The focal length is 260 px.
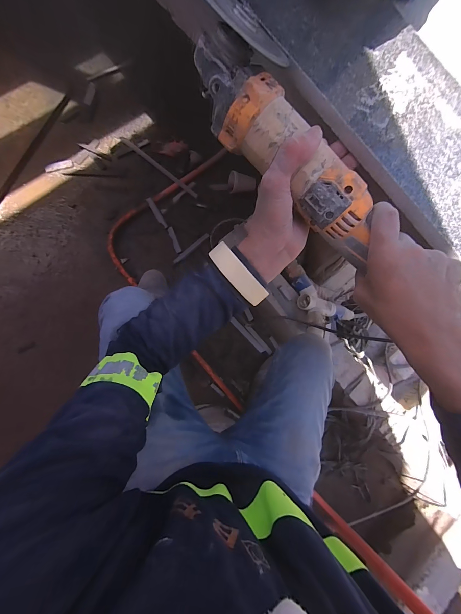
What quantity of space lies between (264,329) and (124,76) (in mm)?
1179

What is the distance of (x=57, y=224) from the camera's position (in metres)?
0.926

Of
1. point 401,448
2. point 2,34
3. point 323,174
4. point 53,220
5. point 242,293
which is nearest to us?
point 323,174

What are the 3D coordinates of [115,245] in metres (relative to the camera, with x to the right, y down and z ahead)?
(-0.411, -0.220, 0.926)

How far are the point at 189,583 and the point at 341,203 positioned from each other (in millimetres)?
323

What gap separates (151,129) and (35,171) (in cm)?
46.3

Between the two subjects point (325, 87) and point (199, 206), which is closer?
point (325, 87)

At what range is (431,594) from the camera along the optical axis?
0.787 metres

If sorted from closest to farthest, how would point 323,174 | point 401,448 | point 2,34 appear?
1. point 323,174
2. point 401,448
3. point 2,34

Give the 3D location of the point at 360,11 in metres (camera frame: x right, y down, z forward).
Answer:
(0.147, -0.335, 0.292)

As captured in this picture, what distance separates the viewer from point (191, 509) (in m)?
0.227

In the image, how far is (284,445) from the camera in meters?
0.487

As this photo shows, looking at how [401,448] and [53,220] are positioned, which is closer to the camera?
[401,448]

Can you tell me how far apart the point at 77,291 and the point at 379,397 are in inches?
42.12

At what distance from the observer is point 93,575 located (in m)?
0.146

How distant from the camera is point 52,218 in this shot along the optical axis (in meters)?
0.923

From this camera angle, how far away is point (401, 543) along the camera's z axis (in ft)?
2.911

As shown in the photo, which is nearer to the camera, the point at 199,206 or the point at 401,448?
the point at 401,448

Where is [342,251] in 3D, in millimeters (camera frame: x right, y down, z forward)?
(130, -65, 301)

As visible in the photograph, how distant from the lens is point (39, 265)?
2.937 ft

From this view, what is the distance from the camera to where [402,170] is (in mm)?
272

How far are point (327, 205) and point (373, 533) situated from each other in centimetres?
127.0

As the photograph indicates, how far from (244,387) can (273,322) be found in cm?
26.6
